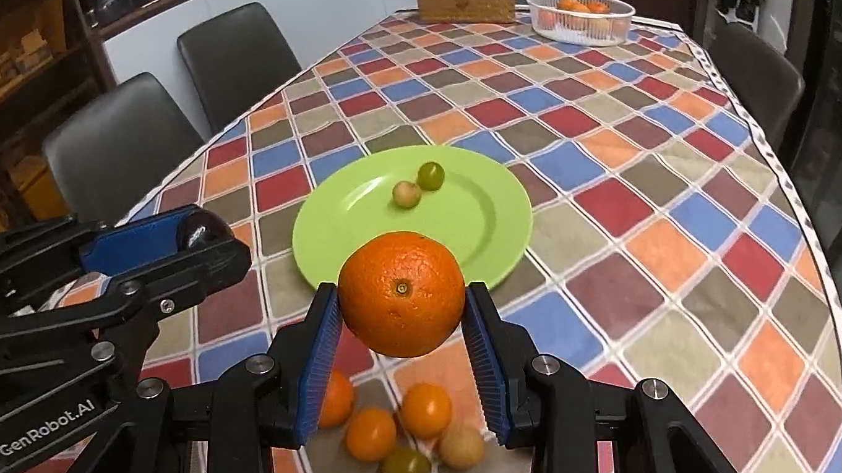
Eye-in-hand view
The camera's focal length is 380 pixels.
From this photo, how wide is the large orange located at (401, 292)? My estimate is 39 millimeters.
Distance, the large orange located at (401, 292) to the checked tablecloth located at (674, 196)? I get 372 millimeters.
